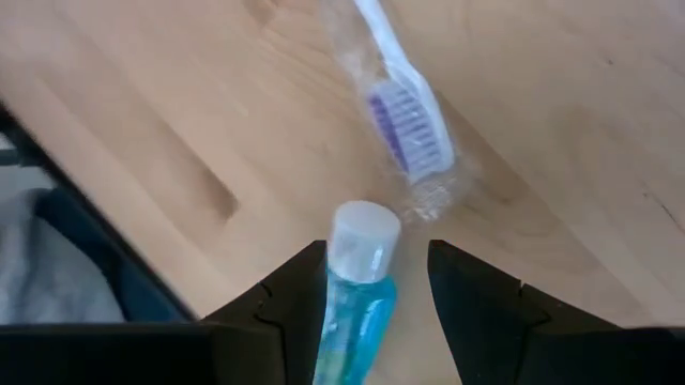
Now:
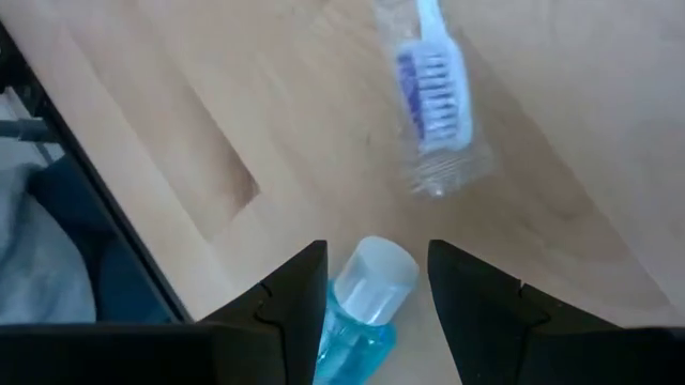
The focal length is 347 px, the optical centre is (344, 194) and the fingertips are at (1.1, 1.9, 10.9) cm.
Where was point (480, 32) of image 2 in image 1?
[412, 45]
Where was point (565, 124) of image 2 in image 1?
[498, 122]
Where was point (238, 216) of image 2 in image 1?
[223, 228]
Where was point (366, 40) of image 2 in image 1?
[307, 59]
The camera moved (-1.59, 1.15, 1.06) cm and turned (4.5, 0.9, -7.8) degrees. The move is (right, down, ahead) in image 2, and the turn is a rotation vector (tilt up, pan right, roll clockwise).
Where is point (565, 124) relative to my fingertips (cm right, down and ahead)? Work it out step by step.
Match in image 1: (498, 122)
Lens distortion: small
Without the rotation = (498, 122) rotated by (-4.5, -0.9, 7.8) degrees = (496, 171)
Shift in x = 496 - 565 = -69 px
Pixels from centre = 496 - 344 = 152 px
Depth = (focal length * move right - pixels from centre * move ahead) / shift = (347 * (-1.59) - 152 * 1.06) / (-69) = (-551.73 - 161.12) / (-69) = -712.85 / (-69) = 10.3 cm
Right of the camera = (x - centre x) * depth / focal length = (565 - 344) * 10.3 / 347 = 6.6 cm
Down from the camera = (y - centre y) * depth / focal length = (124 - 194) * 10.3 / 347 = -2.1 cm
From the fingertips = (right, down, depth) - fingertips = (6.6, -2.1, 10.3) - (1.1, 1.9, 10.9) = (5.5, -4.0, -0.6) cm
Would the fingertips close on that exact spot? no
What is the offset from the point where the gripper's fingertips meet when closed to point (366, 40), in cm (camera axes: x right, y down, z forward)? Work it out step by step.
Match in image 1: (307, 59)
Lens distortion: small
Without the rotation = (307, 59) rotated by (-4.5, -0.9, 7.8) degrees = (319, 85)
Shift in x = 319 - 366 = -47 px
Pixels from centre = 319 - 344 = -25 px
Depth = (focal length * move right - pixels from centre * move ahead) / shift = (347 * (-1.59) - (-25) * 1.06) / (-47) = (-551.73 - (-26.5)) / (-47) = -525.23 / (-47) = 11.2 cm
Right of the camera = (x - centre x) * depth / focal length = (366 - 344) * 11.2 / 347 = 0.7 cm
Down from the camera = (y - centre y) * depth / focal length = (40 - 194) * 11.2 / 347 = -5.0 cm
From the fingertips = (right, down, depth) - fingertips = (0.7, -5.0, 11.2) - (1.1, 1.9, 10.9) = (-0.4, -6.9, 0.3) cm
Would the fingertips close on that exact spot? no
